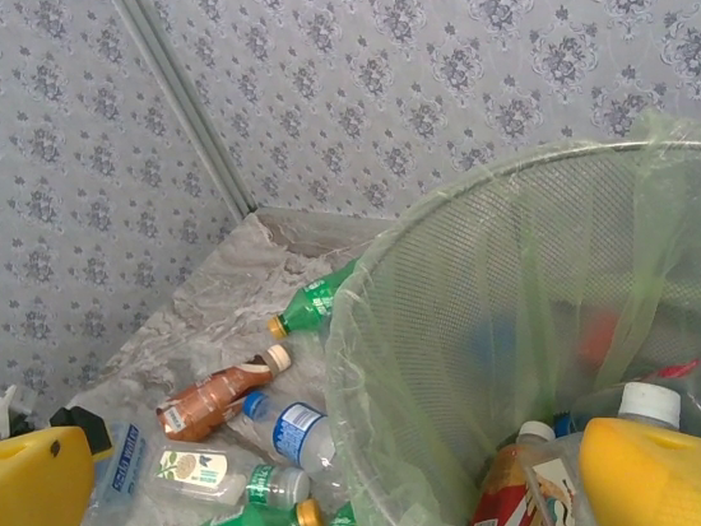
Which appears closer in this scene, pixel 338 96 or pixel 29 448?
pixel 29 448

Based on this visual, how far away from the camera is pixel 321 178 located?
2.726 feet

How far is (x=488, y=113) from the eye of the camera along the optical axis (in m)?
0.60

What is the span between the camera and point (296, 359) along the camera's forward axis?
2.075 feet

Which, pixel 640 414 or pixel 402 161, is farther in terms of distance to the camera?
pixel 402 161

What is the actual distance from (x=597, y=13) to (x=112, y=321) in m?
0.78

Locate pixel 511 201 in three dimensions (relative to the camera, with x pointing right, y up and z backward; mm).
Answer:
(103, 39, -322)

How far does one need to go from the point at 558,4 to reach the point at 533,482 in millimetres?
428

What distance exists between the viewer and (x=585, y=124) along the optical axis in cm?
54.6

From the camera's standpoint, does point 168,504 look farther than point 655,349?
Yes

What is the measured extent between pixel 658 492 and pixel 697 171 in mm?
258

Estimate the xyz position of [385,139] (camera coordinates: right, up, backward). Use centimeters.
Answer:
(4.9, 17.4, -70.3)

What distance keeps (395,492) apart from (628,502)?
0.381 feet

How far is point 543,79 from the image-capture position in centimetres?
53.6

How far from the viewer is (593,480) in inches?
3.64

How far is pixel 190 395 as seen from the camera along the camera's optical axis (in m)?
0.56

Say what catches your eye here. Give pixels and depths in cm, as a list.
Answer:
- bin (456, 336): 35.3 cm

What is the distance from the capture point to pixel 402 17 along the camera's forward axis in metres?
0.57
